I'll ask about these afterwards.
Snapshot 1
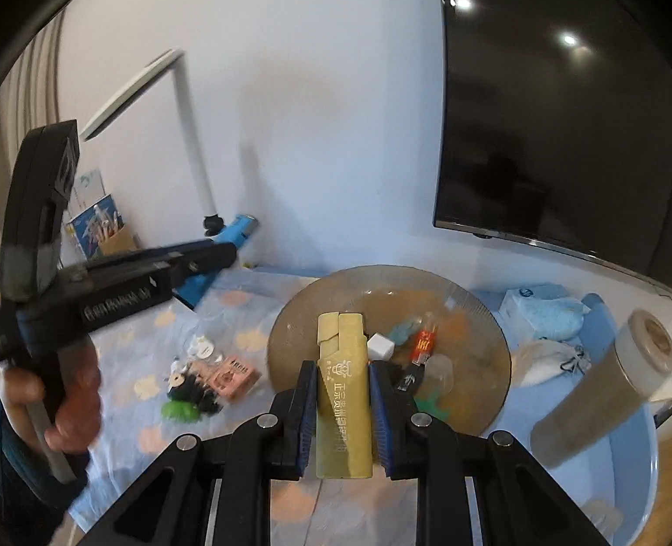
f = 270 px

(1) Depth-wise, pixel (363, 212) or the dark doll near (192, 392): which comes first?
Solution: The dark doll near (192, 392)
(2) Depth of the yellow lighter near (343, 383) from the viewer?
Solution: 10.7 cm
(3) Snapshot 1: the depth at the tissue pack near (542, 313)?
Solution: 32.0 cm
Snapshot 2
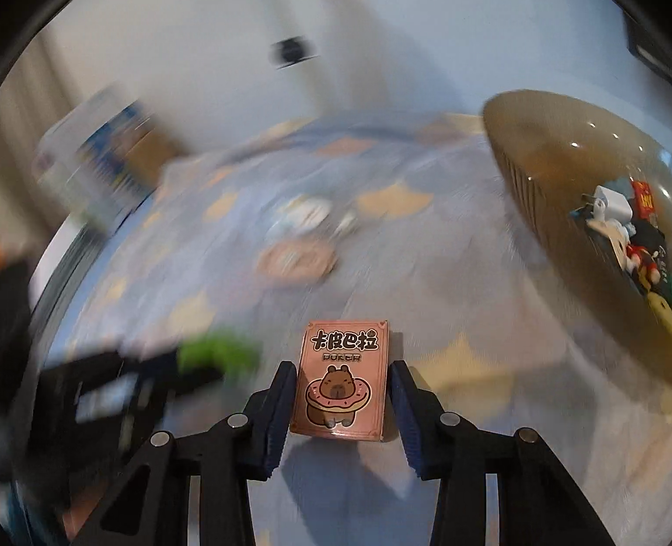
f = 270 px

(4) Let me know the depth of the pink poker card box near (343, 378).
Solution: 10.8 cm
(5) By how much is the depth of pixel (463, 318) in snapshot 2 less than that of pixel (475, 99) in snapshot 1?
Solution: 7.4 cm
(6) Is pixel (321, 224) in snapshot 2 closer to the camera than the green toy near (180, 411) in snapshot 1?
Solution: Yep
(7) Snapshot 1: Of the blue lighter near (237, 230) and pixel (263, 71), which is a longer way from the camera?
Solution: Pixel (263, 71)
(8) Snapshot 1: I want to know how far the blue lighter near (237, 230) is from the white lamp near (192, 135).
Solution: 25.8 cm
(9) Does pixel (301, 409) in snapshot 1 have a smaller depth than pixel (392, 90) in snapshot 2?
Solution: Yep
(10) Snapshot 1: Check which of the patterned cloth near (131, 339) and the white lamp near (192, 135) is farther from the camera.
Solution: The patterned cloth
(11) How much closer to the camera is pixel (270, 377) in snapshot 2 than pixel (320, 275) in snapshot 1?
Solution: 36.8 cm
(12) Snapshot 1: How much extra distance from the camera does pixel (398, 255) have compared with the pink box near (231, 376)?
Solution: 15.2 cm
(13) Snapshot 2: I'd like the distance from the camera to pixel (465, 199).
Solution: 18.5 cm
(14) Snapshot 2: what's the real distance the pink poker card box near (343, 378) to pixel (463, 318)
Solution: 7.2 cm
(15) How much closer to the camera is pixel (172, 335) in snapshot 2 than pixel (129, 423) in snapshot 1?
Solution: 6.3 cm
